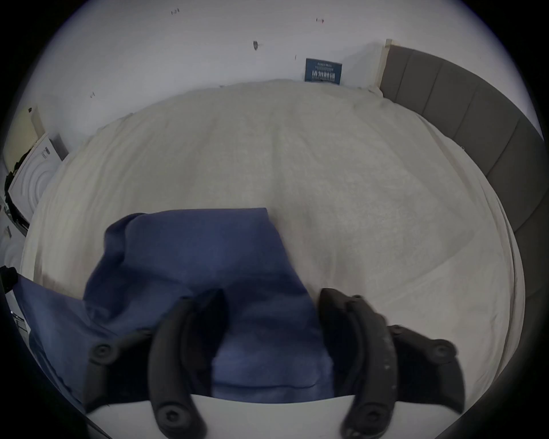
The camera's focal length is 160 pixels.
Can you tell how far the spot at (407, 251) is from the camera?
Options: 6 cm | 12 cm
12 cm
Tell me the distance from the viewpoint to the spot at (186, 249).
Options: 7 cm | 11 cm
11 cm
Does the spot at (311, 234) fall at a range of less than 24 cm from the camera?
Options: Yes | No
Yes
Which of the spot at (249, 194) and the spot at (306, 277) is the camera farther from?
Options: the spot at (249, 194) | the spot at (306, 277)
the spot at (249, 194)
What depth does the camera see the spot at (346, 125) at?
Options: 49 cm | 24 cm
24 cm
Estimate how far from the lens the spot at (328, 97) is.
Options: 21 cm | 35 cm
35 cm
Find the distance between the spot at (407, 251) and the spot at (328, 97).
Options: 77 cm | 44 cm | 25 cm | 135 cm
44 cm
